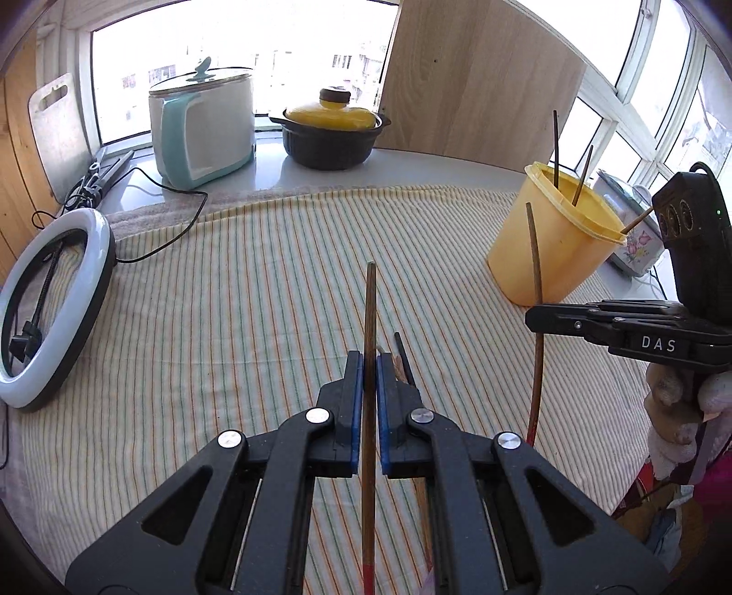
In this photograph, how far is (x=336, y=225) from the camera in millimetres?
323

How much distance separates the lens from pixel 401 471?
0.07 metres

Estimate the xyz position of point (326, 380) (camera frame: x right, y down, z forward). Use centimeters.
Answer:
(-3.1, 7.1, 20.9)

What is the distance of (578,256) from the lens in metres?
0.22

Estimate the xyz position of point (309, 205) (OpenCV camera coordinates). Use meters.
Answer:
(-0.072, -0.105, 0.337)

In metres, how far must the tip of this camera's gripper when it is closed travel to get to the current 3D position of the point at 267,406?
0.10

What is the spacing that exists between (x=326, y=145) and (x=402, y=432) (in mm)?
391

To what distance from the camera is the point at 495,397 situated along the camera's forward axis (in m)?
0.23

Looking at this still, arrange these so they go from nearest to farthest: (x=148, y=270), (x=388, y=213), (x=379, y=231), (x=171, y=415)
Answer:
(x=171, y=415)
(x=148, y=270)
(x=379, y=231)
(x=388, y=213)

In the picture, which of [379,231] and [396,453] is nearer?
[396,453]

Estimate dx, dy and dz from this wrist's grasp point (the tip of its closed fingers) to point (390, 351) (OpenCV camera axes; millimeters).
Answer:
(21, 19, 107)

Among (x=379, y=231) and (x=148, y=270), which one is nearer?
(x=148, y=270)

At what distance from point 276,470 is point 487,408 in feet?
0.71

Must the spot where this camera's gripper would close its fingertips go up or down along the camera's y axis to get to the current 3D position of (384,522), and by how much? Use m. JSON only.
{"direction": "down", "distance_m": 0.128}

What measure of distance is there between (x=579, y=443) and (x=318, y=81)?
72.1 cm

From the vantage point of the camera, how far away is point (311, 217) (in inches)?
12.79

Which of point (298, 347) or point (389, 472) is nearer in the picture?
point (389, 472)

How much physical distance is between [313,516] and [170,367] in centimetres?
15.6

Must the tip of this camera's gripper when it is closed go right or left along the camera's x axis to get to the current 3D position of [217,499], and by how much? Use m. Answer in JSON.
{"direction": "left", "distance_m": 0.033}

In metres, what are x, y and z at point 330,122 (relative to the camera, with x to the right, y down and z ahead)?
(-0.053, -0.240, 0.353)

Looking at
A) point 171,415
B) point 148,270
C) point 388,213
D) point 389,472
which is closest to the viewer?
point 389,472

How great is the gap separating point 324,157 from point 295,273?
22.0cm

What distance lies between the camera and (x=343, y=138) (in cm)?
36.2

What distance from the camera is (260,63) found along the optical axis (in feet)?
1.27

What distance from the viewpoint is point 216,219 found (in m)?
0.29

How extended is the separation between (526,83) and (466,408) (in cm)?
68.4

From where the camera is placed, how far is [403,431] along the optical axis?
76 millimetres
